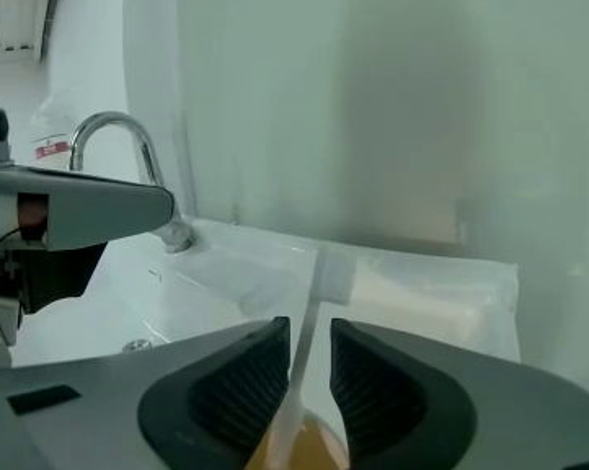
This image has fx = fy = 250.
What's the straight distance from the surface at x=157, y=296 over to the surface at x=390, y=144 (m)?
0.481 m
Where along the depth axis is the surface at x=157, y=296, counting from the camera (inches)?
16.7 in
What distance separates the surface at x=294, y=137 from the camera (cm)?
44.4 cm
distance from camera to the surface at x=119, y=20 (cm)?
41.5 cm
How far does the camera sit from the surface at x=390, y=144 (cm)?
35.0 cm
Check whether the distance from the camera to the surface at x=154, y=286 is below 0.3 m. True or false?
False
